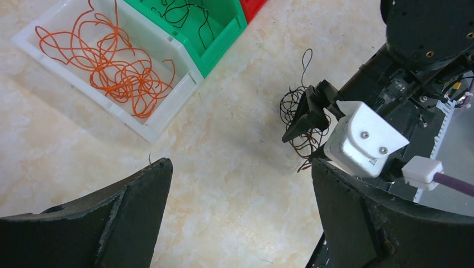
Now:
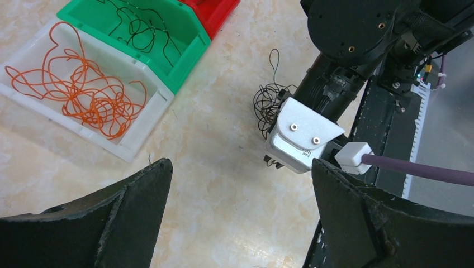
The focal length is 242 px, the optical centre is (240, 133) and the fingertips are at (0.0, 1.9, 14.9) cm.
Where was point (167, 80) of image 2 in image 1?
[200, 62]
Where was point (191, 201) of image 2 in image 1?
[207, 189]
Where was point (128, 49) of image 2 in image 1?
[164, 24]
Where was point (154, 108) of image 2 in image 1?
[183, 90]
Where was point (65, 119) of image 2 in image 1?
[89, 88]
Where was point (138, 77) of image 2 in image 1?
[171, 55]
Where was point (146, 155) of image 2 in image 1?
[167, 138]
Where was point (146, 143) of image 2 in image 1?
[169, 125]
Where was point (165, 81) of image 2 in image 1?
[198, 63]
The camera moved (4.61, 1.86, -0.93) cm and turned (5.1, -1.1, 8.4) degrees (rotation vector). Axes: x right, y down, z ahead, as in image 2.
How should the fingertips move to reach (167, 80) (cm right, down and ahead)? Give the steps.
Match in image 1: (200, 62)
Lens distortion: small
Corrected for the turn = (200, 62) rotated by (-5.1, 1.1, -8.4) degrees = (197, 91)
Parallax in x = 197 − 167 = 30 px
Pixels from centre = 197 − 240 = -43 px
Depth = (focal length × move right − pixels from centre × move ahead) ÷ parallax = (242 × 4.61 − (-43) × (-0.93)) ÷ 30 = (1115.62 − 39.99) ÷ 30 = 1075.63 ÷ 30 = 35.9 cm
Right of the camera ≈ -10.9 cm
Down from the camera ≈ -8.1 cm
Offset = (right, down, depth) − fingertips = (-10.9, -8.1, 35.9) − (0.0, 1.9, 14.9) = (-10.9, -10.0, 21.0) cm
Would closing now pinch that exact spot? no
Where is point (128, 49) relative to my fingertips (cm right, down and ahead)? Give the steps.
Match in image 1: (164, 24)
Lens distortion: small
Corrected for the turn = (164, 24) rotated by (-5.1, 1.1, -8.4) degrees = (159, 61)
Parallax in x = 159 − 128 = 31 px
Pixels from centre = 159 − 240 = -81 px
Depth = (focal length × move right − pixels from centre × move ahead) ÷ parallax = (242 × 4.61 − (-81) × (-0.93)) ÷ 31 = (1115.62 − 75.33) ÷ 31 = 1040.29 ÷ 31 = 33.6 cm
Right of the camera ≈ -15.7 cm
Down from the camera ≈ -11.7 cm
Offset = (right, down, depth) − fingertips = (-15.7, -11.7, 33.6) − (0.0, 1.9, 14.9) = (-15.7, -13.6, 18.7) cm
Would closing now pinch that exact spot? no
